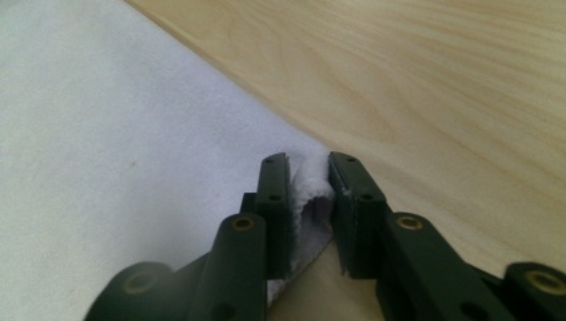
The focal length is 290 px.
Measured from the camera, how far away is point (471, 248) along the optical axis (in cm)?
10.5

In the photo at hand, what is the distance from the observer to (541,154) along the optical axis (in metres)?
0.110

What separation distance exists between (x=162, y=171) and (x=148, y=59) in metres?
0.092

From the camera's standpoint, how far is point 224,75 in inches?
6.72

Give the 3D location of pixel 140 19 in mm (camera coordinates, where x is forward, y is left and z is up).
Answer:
(211, 104, 103)

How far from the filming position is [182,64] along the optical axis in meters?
0.175

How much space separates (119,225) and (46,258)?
51mm

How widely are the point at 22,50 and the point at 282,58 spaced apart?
0.220 metres

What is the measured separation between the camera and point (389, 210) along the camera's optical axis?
0.074 m

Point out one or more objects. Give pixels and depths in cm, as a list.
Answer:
- cloth (122,134): 16.3 cm

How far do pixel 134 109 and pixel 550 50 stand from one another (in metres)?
0.209

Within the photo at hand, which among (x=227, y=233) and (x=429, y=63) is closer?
(x=227, y=233)

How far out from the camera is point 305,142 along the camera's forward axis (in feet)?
0.421

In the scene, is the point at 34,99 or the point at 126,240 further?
the point at 34,99

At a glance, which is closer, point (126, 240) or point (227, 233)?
point (227, 233)

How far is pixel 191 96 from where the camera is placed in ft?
0.531

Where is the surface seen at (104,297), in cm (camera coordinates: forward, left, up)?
(5.3, 3.3, -2.5)

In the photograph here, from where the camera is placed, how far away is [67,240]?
0.133 meters
